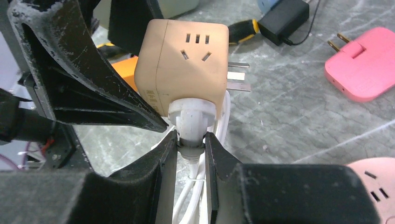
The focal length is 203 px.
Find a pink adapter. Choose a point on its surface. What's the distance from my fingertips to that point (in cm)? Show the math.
Where the fingertips would meet: pixel (193, 136), depth ≈ 14.9 cm
Pink adapter: pixel (361, 65), depth ≈ 19.4 cm
Ahead = object depth − fingertip depth = 19.4 − 14.9 = 4.5 cm
Right of the fingertips ≈ 16.1 cm
Down from the fingertips ≈ -6.3 cm
Distance = √(ahead² + right² + down²) = √(4.5² + 16.1² + (-6.3)²) = 17.9 cm
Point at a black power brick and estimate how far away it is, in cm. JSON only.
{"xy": [284, 18], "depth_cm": 23.3}
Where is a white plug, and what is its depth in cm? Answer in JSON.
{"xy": [191, 119], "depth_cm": 12.6}
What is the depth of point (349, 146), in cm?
19.4
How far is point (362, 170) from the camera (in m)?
0.16
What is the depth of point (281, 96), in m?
0.24
